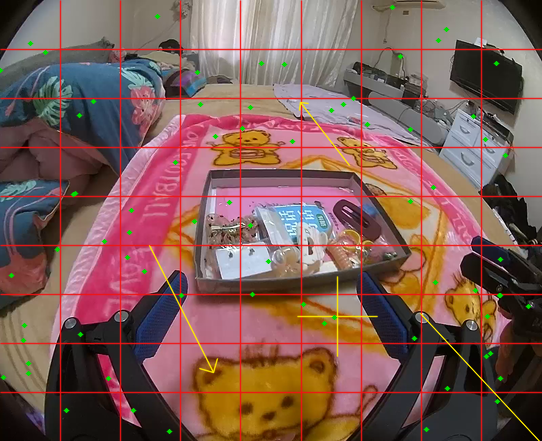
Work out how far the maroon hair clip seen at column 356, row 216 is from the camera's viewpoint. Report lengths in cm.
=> Approximately 33.5 cm.
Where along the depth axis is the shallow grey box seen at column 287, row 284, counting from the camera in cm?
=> Approximately 23.0 cm.
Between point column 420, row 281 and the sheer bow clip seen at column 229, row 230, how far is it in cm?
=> Approximately 31.5 cm.
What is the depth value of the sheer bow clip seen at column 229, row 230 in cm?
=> Approximately 27.3 cm.
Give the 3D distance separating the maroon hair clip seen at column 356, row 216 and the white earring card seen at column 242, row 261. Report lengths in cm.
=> Approximately 20.9 cm.
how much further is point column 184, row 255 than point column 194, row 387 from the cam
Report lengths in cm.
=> Approximately 12.7 cm.
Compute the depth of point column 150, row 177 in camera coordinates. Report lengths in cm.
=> Approximately 39.5 cm.
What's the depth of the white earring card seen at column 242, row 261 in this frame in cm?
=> Approximately 24.4 cm.
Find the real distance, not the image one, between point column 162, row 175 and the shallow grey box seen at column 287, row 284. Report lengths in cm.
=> Approximately 35.1 cm.
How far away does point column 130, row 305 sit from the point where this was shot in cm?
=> Approximately 20.2 cm.
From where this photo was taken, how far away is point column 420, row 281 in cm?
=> Approximately 26.7 cm.
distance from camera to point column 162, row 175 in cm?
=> Approximately 40.6 cm.
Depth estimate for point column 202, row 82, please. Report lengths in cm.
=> Approximately 119.8 cm.
